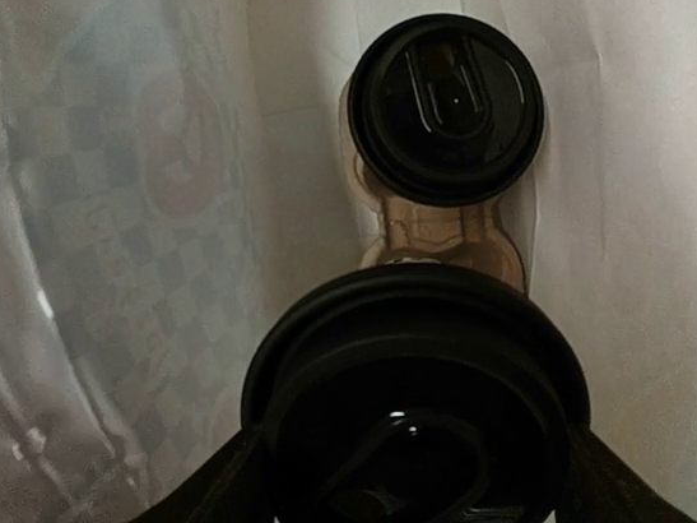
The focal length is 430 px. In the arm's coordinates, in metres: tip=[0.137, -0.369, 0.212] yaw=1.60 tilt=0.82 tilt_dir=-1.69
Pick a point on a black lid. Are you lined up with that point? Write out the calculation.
Black lid: pixel (417, 394)
Where the gripper would land if lowered vertically: (414, 451)
Error right in the picture ≈ 0.006 m
Error up in the picture ≈ 0.025 m
Picture right, in the arm's axes = (cos(yaw), sin(yaw)) = (cos(1.60), sin(1.60)) = (-0.029, 1.000)
Picture up, in the arm's axes = (-sin(yaw), cos(yaw)) = (-1.000, -0.029)
Move = error right · picture right + error up · picture up = 0.006 · (-0.029, 1.000) + 0.025 · (-1.000, -0.029) = (-0.025, 0.005) m
Target = tip + move = (0.137, -0.369) + (-0.025, 0.005) = (0.112, -0.364) m
Length of the move = √((-0.025)² + 0.005²) = 0.025 m
Lined up (within 0.02 m)? 0.025 ≥ 0.02, so no
